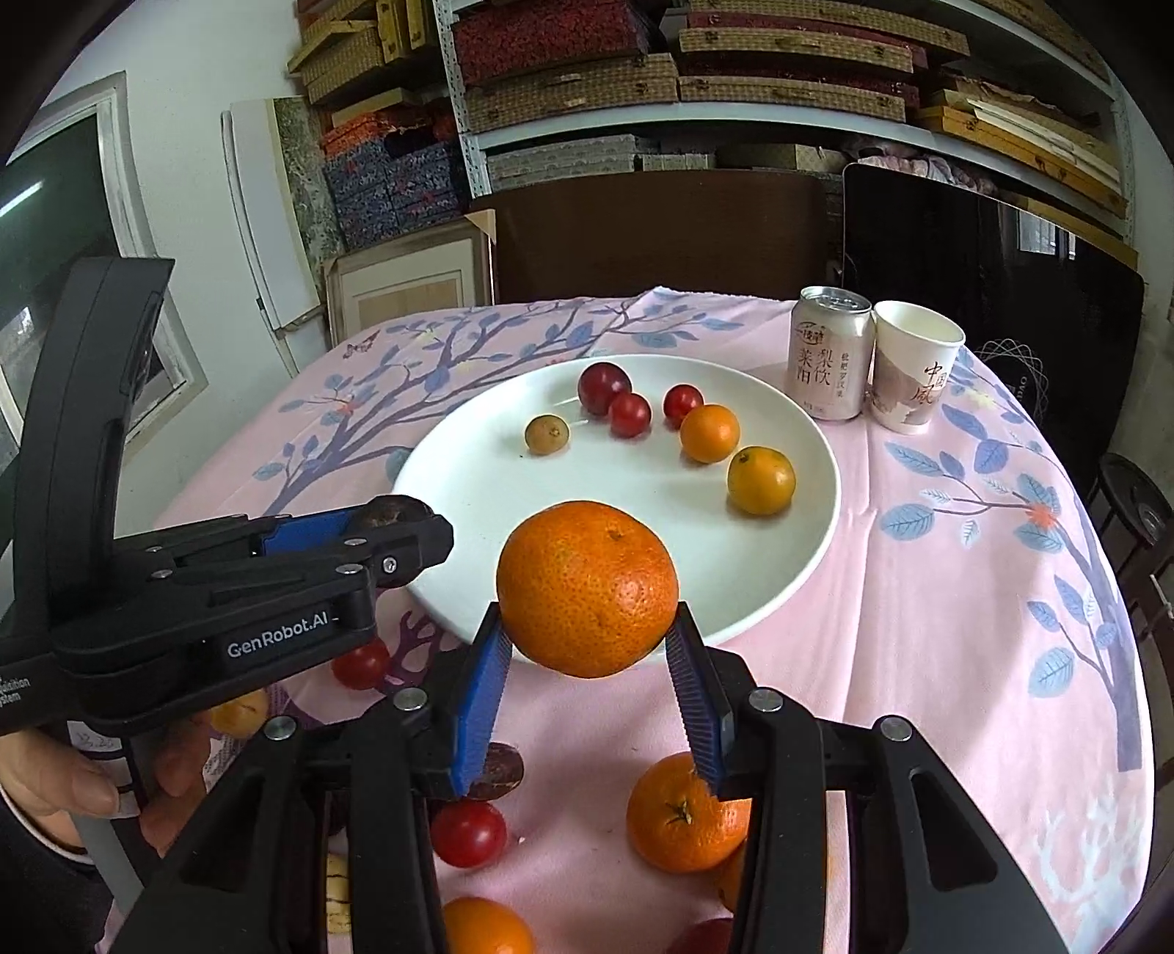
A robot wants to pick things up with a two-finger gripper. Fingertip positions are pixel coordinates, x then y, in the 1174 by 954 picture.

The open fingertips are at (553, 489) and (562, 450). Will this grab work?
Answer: No

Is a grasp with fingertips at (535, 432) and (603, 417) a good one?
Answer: No

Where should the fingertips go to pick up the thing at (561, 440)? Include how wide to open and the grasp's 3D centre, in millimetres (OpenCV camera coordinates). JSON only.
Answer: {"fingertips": [[519, 463], [579, 432]], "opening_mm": 48, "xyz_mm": [-27, -36, 305]}

